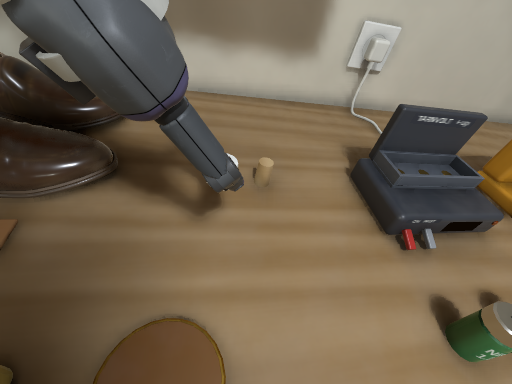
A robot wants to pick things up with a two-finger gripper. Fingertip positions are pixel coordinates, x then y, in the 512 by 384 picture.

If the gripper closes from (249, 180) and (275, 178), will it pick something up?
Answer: Yes

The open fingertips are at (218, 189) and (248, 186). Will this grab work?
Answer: No

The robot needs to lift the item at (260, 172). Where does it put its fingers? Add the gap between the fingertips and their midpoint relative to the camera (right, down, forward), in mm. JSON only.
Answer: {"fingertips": [[247, 174], [277, 182]], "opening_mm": 43, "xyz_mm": [9, -19, 344]}

